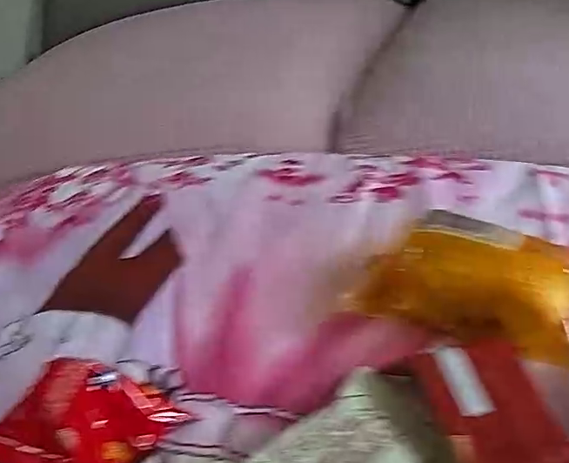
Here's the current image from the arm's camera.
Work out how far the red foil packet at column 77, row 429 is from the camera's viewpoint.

17.7 cm

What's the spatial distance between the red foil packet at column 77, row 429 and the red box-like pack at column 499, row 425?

15.4 cm

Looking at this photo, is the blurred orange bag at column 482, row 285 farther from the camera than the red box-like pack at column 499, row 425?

Yes

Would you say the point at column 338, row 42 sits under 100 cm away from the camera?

Yes

